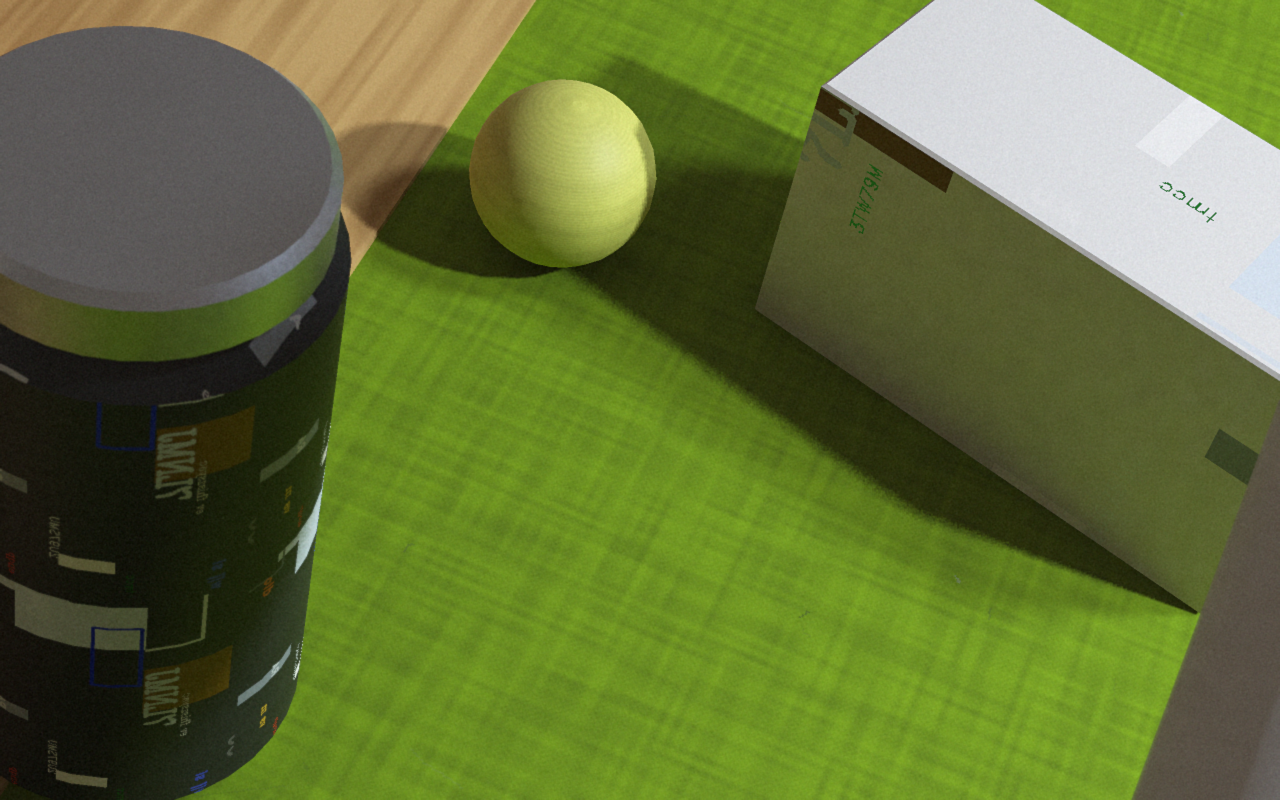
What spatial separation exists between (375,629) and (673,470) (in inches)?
3.17

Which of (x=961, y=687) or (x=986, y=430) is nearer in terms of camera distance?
(x=961, y=687)

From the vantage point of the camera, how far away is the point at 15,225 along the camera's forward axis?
38.7 cm

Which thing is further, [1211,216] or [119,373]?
[1211,216]

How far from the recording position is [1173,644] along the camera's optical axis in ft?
1.828

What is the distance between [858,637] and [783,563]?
0.077ft

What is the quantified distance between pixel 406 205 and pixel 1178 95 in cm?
17.9

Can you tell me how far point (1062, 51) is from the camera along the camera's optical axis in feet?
1.878

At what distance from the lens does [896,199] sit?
55.5cm

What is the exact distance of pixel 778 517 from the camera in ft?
1.843

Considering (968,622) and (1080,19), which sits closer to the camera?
(968,622)

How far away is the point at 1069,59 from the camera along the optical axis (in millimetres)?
571

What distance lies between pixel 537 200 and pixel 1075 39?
126 millimetres

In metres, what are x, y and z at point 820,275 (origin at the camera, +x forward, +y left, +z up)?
(0.582, -0.041, 0.028)

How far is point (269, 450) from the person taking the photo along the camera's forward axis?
1.370 ft

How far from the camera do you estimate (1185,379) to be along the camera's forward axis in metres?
0.530

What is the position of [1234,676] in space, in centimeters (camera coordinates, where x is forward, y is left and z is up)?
(25.4, -5.9, -2.7)
